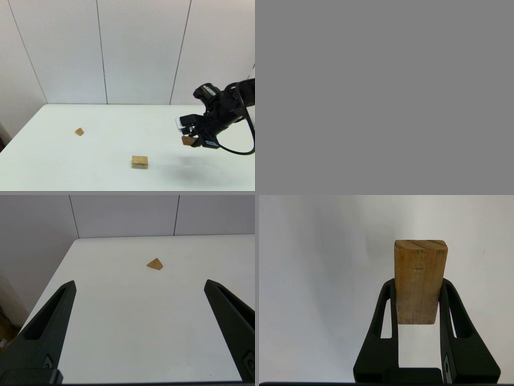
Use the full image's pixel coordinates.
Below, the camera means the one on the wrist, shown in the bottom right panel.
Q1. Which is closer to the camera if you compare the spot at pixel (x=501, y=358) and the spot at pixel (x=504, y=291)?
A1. the spot at pixel (x=504, y=291)

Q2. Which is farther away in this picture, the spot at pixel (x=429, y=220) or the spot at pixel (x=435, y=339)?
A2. the spot at pixel (x=435, y=339)

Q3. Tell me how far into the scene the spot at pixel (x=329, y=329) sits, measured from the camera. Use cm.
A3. 27.9 centimetres

